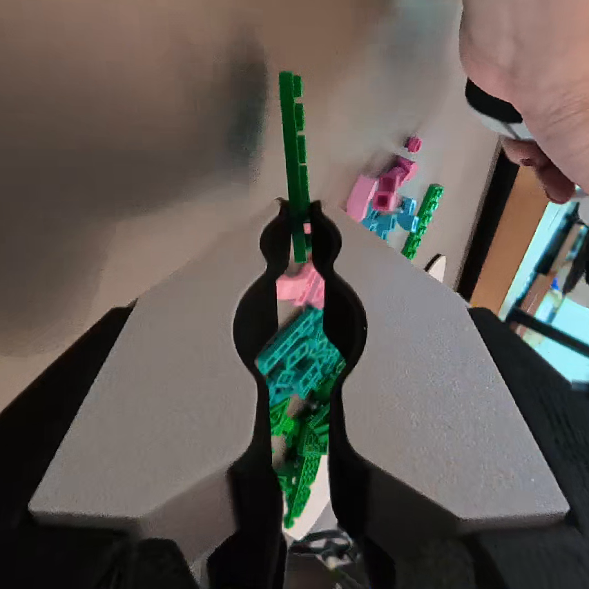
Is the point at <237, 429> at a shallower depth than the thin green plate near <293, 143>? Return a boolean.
True
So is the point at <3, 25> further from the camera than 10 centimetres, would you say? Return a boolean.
False
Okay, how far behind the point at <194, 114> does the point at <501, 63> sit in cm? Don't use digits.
Four centimetres
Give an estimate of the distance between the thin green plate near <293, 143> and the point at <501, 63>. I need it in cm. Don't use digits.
Eight centimetres
